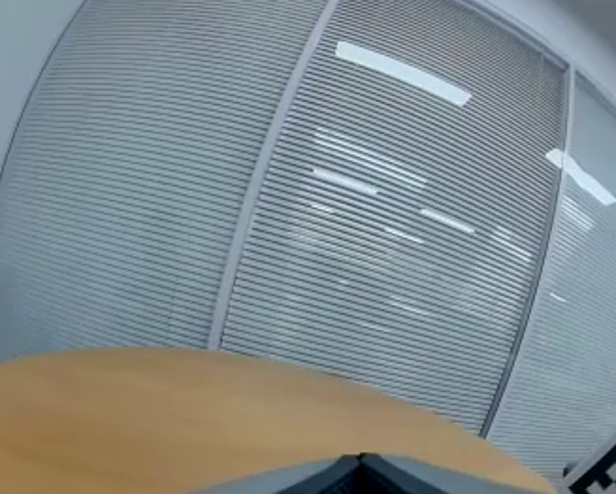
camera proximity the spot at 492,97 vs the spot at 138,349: the spot at 138,349
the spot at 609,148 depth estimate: 97.4 centimeters
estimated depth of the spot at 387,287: 89.2 centimeters
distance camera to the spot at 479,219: 91.8 centimeters
